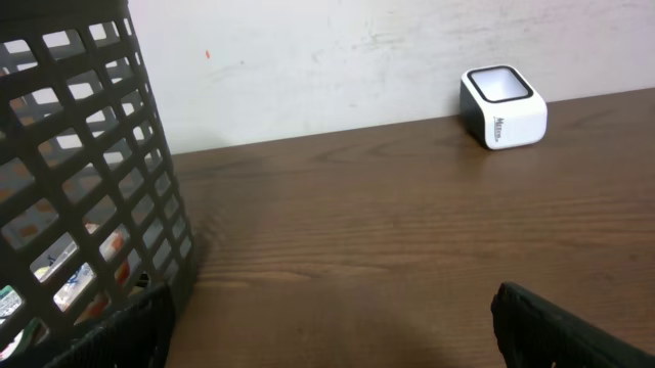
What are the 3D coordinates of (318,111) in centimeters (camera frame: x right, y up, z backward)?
(-2.0, 13.3, -60.6)

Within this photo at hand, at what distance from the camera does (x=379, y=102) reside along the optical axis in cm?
59.5

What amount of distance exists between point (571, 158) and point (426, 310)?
1.036 feet

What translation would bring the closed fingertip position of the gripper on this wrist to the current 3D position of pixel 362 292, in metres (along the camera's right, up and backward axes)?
(0.031, -0.064, -0.204)

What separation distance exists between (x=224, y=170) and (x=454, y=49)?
0.432m

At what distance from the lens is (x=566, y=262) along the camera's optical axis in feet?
0.962

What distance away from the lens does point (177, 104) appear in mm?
604

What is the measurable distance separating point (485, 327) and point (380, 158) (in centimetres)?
29.5

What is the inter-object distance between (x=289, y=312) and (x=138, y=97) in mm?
213

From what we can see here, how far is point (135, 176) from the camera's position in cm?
24.0

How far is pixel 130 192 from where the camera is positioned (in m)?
0.234

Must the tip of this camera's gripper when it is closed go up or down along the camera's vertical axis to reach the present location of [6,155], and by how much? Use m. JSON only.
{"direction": "up", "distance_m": 0.047}

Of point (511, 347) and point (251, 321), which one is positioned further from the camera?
point (251, 321)

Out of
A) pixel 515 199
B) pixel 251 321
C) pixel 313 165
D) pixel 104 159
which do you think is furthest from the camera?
pixel 313 165

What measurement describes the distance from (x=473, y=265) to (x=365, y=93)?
14.69 inches

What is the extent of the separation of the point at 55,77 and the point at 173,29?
0.433 metres

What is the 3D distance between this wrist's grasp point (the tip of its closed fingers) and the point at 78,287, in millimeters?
167

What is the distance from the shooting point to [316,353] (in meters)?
0.257

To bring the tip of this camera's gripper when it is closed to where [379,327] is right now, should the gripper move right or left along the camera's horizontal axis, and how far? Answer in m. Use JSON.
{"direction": "right", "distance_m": 0.041}

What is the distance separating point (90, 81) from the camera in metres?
0.200

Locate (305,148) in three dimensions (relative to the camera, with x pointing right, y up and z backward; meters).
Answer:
(-0.042, 0.063, -0.577)

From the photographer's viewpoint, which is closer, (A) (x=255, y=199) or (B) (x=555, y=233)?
(B) (x=555, y=233)

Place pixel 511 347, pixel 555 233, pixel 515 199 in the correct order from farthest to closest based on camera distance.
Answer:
pixel 515 199 → pixel 555 233 → pixel 511 347

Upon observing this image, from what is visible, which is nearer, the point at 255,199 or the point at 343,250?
the point at 343,250

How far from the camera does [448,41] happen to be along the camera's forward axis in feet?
1.778

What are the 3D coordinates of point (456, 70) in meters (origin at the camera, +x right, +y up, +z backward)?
(0.217, 0.196, -0.564)

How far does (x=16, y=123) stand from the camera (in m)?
0.151
